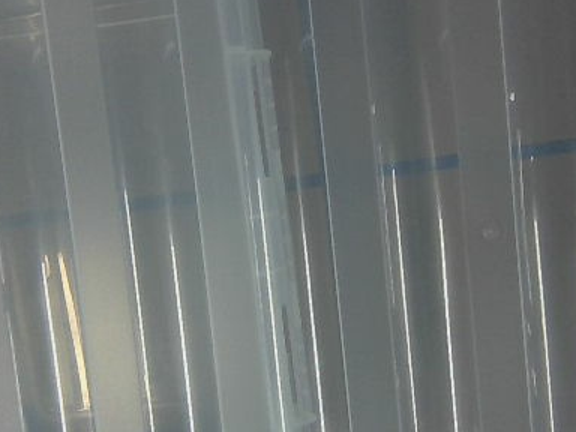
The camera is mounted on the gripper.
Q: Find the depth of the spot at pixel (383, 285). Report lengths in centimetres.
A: 32.4 centimetres.
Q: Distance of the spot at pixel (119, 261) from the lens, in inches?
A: 13.5 inches.
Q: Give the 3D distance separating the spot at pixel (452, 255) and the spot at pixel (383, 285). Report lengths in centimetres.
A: 3.5 centimetres.
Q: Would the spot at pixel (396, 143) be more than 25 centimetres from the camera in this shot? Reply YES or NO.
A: YES.
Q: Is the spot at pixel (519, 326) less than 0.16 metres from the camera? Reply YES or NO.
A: NO.
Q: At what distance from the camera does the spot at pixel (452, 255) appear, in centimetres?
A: 31.9 centimetres.
